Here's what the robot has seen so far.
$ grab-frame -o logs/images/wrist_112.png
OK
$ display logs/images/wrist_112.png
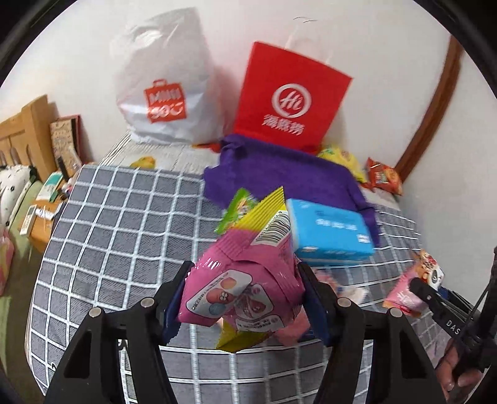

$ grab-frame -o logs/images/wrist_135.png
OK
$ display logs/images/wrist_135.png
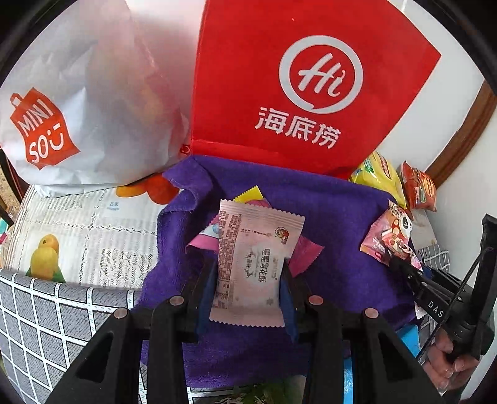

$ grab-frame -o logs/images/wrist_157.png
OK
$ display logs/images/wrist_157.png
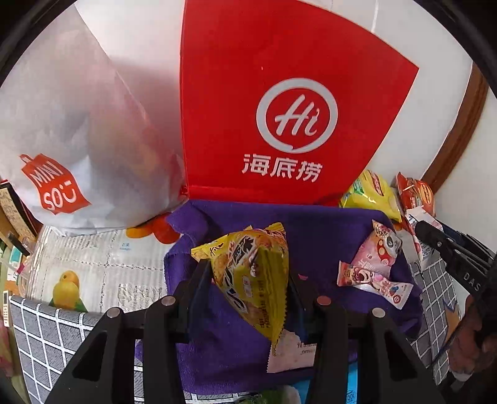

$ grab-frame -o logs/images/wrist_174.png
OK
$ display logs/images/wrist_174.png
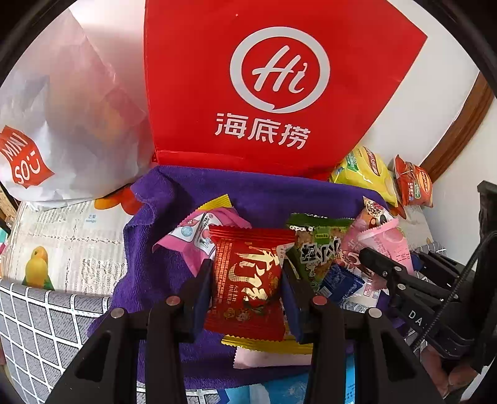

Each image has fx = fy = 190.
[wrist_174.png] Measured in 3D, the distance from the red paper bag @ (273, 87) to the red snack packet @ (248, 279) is 150 mm.
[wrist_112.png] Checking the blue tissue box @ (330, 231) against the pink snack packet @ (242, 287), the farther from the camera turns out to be the blue tissue box.
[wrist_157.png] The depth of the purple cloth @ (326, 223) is 271 mm.
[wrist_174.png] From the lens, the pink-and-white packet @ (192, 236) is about 126 mm away.
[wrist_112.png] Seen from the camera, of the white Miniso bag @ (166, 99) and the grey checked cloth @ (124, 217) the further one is the white Miniso bag.
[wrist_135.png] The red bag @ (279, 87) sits 143 mm from the camera.
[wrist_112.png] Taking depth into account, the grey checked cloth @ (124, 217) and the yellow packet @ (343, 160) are 562 mm apart.
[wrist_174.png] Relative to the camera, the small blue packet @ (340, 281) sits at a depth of 174 mm.
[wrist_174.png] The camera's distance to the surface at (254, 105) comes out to 151 mm.
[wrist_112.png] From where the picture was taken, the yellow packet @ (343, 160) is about 497 mm away.
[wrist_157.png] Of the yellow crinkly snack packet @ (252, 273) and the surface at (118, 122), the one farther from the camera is the surface at (118, 122).
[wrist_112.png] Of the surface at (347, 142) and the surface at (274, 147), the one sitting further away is the surface at (347, 142).
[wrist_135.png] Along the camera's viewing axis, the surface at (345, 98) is 145 mm out.
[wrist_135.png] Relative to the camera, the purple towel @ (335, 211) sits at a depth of 242 mm.
